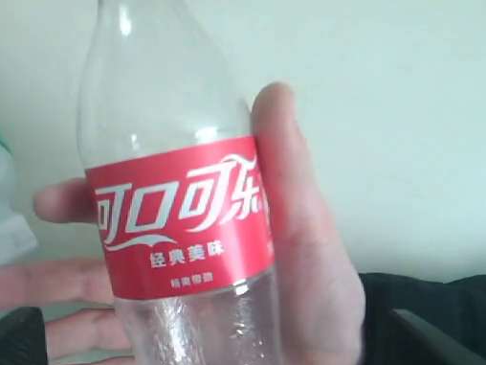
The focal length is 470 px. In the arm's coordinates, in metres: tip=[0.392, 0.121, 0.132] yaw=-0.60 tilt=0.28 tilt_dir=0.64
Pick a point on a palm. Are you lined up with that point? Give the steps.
Palm: at (320, 287)
Spot straight below the gripper: (204, 304)
Error right in the picture ≈ 0.049 m
Error up in the picture ≈ -0.001 m
Picture right, in the arm's axes = (cos(yaw), sin(yaw)) = (cos(-0.60), sin(-0.60)) = (0.825, -0.565)
Picture up, in the arm's axes = (-sin(yaw), cos(yaw)) = (0.565, 0.825)
Move = error right × picture right + error up × picture up = 0.049 × (0.825, -0.565) + (-0.001) × (0.565, 0.825) = (0.040, -0.029) m
New position = tip + move = (0.392, 0.121) + (0.040, -0.029) = (0.432, 0.092) m
Distance to move = √(0.040² + (-0.029)²) = 0.049 m
Lined up (within 0.02 m)? 0.049 ≥ 0.02, so no
